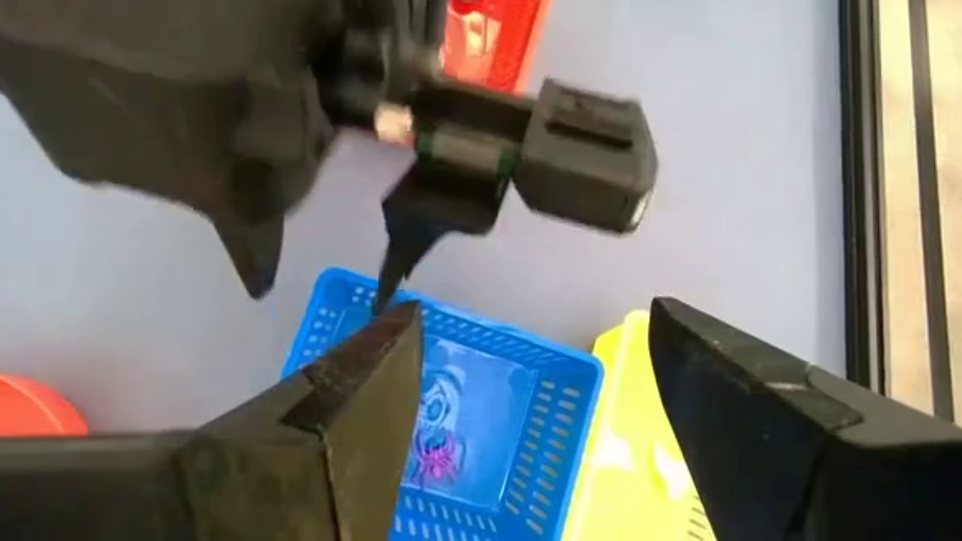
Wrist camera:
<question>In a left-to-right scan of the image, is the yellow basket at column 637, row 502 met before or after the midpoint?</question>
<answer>after</answer>
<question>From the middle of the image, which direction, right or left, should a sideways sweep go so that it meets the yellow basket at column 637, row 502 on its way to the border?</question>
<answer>right</answer>
